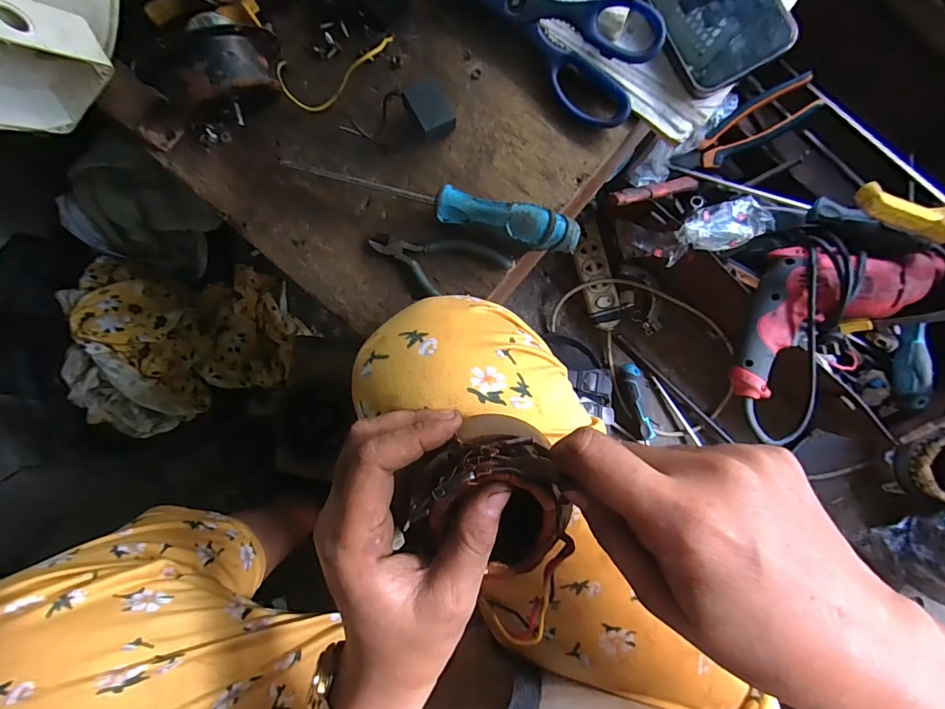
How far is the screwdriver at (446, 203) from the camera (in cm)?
33.2
